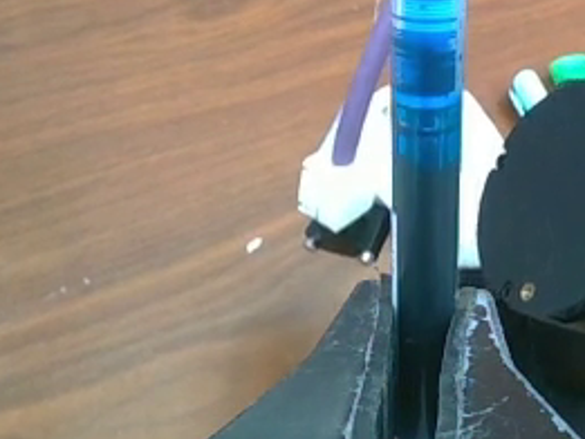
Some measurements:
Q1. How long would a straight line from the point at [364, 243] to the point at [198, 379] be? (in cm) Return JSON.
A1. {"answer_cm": 13.9}

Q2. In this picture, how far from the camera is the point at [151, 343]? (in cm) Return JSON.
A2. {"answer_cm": 39.5}

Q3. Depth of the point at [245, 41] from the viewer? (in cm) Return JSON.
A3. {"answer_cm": 46.9}

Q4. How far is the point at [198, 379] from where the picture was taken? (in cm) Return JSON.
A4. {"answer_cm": 39.1}

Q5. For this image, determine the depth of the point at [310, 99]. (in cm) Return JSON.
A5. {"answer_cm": 46.0}

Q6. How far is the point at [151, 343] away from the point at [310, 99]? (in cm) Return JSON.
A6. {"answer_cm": 14.8}

